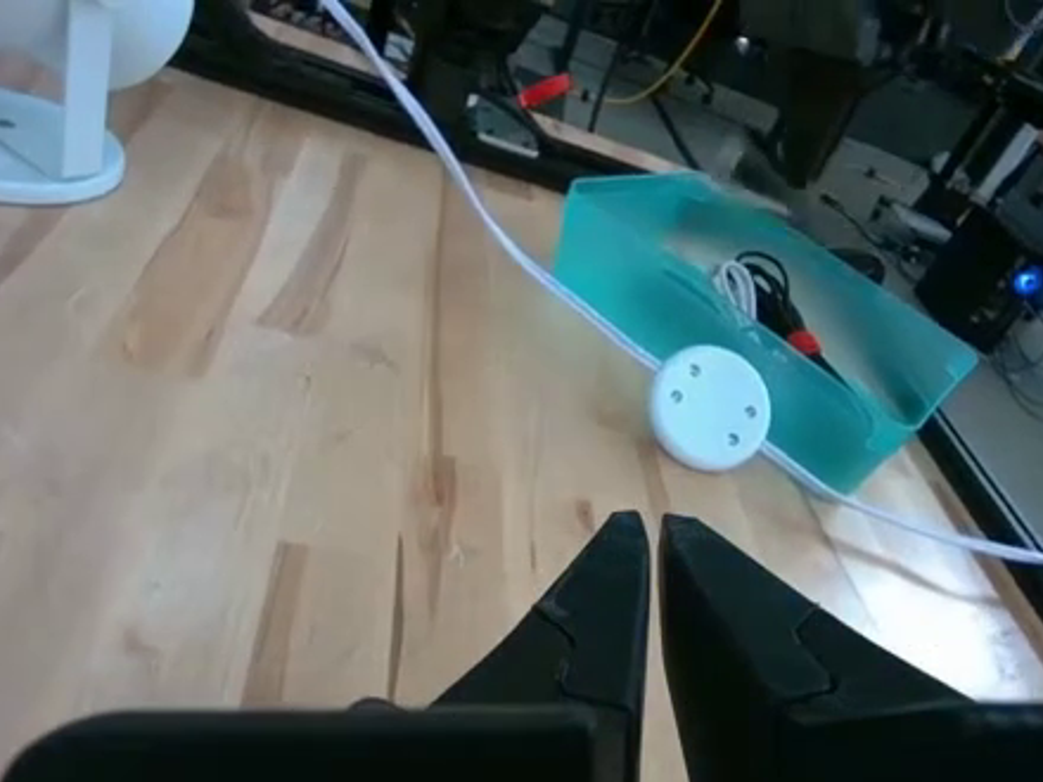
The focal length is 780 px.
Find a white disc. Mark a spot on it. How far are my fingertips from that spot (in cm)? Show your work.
Where the fingertips would meet: pixel (669, 555), depth ≈ 10.9 cm
White disc: pixel (709, 401), depth ≈ 41.8 cm
Forward = object depth − fingertip depth = 41.8 − 10.9 = 30.9 cm
Right of the fingertips ≈ 5.2 cm
Down from the fingertips ≈ -3.0 cm
Total distance = √(forward² + right² + down²) = √(30.9² + 5.2² + (-3.0)²) = 31.5 cm
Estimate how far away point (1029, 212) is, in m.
3.40
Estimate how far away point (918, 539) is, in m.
0.45
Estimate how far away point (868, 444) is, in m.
0.42
